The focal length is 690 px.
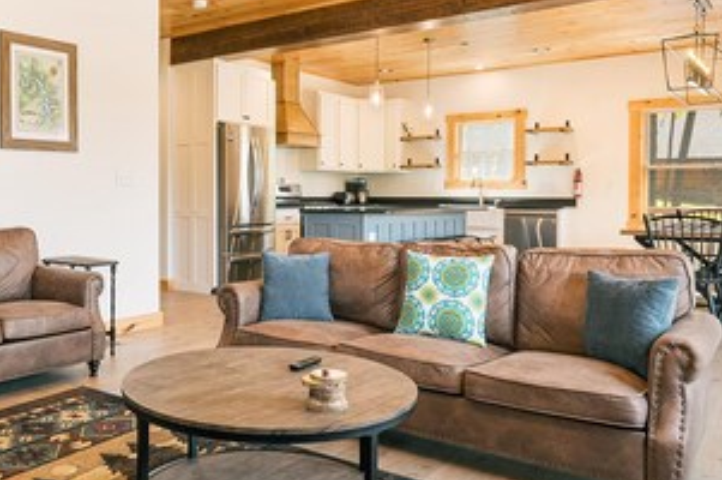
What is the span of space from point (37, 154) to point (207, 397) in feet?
10.3

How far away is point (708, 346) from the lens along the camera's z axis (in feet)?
9.59

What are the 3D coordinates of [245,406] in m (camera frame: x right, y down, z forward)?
(-0.36, 0.49, 2.09)

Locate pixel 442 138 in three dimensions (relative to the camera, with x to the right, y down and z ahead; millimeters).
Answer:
(1084, -1499, 10256)

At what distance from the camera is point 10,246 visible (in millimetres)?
4026

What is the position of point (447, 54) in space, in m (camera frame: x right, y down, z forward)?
(0.98, -2.28, 8.59)

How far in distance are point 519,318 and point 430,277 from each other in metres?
0.44

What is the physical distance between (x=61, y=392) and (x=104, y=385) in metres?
0.27

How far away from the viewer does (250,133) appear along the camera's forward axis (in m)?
7.28

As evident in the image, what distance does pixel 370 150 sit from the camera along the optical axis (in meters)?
9.94

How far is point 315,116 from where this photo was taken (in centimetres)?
890

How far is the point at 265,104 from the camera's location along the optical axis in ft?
25.3

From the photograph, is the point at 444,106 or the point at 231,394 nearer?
the point at 231,394

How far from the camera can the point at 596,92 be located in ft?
30.5

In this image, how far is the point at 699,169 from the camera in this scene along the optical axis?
29.3ft

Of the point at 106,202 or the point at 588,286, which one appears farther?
the point at 106,202

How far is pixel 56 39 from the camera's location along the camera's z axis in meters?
4.53

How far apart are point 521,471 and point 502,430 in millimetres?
278

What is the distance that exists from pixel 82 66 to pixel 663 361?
160 inches

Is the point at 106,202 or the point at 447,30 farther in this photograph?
the point at 447,30

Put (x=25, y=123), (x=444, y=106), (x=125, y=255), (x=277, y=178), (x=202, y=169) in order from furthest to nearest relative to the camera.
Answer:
(x=444, y=106)
(x=277, y=178)
(x=202, y=169)
(x=125, y=255)
(x=25, y=123)

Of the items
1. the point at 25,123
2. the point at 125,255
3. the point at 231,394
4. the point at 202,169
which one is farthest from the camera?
the point at 202,169

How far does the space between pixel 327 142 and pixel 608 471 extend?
22.0ft
